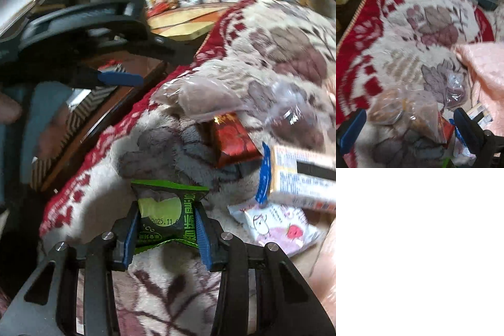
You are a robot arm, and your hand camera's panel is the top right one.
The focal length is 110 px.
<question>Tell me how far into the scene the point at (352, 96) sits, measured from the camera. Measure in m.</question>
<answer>The point at (352, 96) sits about 0.150 m away.</answer>
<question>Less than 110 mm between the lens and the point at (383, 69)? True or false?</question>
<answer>false</answer>
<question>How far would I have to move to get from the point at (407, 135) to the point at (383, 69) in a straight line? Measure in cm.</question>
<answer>Estimated: 12.0 cm.</answer>
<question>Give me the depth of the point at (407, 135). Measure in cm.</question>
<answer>The point at (407, 135) sits about 16.5 cm away.</answer>
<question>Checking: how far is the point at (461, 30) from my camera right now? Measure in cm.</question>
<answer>About 30.8 cm from the camera.</answer>
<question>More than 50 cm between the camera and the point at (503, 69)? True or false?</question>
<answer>false</answer>
